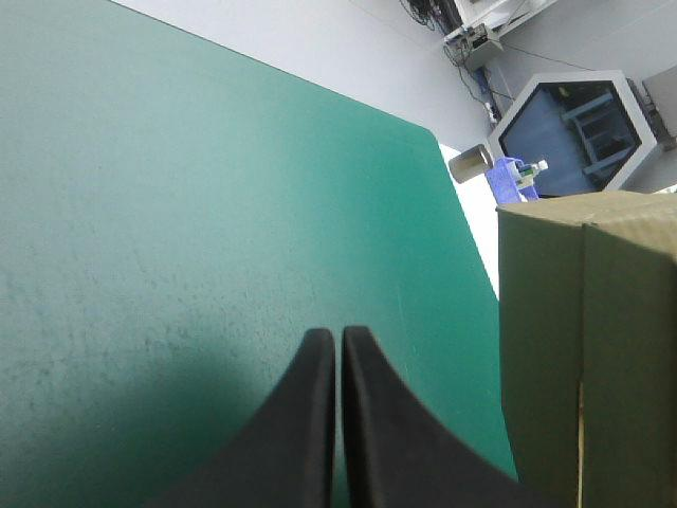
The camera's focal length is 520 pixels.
Seen from the camera, pixel (182, 217) lies at a depth of 461 millimetres.
Looking through the camera, pixel (314, 147) is about 676 millimetres away.
Judging by eye, pixel (220, 362) is 430 millimetres from the camera.
Pixel (405, 412) sits 82 millimetres from the camera.
